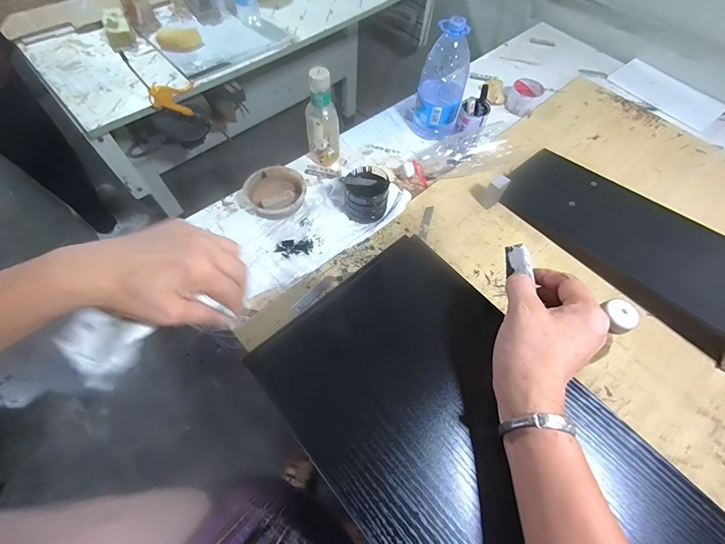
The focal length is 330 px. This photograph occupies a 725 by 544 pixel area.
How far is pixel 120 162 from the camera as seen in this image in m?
0.968

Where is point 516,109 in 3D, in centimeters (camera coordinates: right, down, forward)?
(43.0, -45.4, 92.9)

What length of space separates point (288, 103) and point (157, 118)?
91.1 cm

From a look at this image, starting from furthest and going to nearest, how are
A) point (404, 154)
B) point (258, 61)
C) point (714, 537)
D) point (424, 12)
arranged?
1. point (424, 12)
2. point (258, 61)
3. point (404, 154)
4. point (714, 537)

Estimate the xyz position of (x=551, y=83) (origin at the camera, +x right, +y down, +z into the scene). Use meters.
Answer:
(0.572, -0.570, 1.005)

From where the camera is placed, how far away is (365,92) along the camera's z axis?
1996 millimetres

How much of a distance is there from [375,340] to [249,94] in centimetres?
159.3

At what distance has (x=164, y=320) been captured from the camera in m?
0.260

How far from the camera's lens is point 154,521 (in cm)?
23.4

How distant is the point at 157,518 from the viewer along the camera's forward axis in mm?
237

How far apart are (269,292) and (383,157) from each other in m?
0.446

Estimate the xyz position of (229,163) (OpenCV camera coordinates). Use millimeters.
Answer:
(-809, -658, 2011)

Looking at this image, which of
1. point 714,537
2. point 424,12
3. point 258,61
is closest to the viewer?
point 714,537

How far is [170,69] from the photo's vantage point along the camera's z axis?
0.989 meters

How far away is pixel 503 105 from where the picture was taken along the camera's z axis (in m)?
0.949

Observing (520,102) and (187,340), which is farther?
(187,340)

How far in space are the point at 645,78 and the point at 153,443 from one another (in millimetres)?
2225

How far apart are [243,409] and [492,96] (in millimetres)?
1453

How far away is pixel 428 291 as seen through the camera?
325mm

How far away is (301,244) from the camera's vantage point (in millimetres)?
691

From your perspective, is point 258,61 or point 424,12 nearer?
point 258,61

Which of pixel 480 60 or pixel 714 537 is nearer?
pixel 714 537

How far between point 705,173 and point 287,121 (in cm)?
183.0
